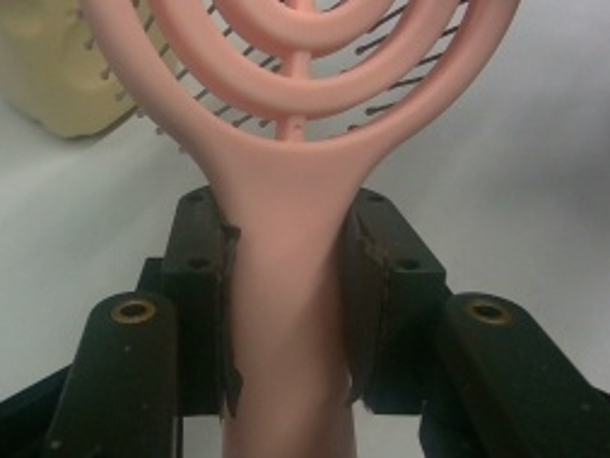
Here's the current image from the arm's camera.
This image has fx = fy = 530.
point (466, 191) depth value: 24 cm
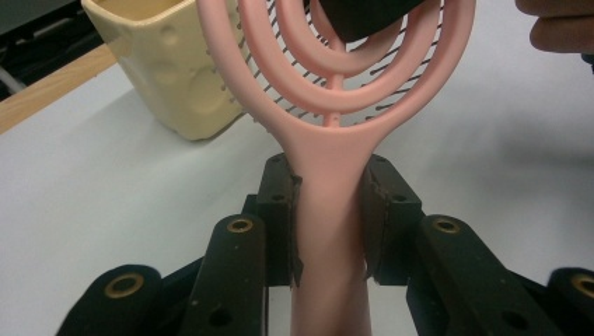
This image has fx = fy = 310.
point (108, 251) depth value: 21 cm
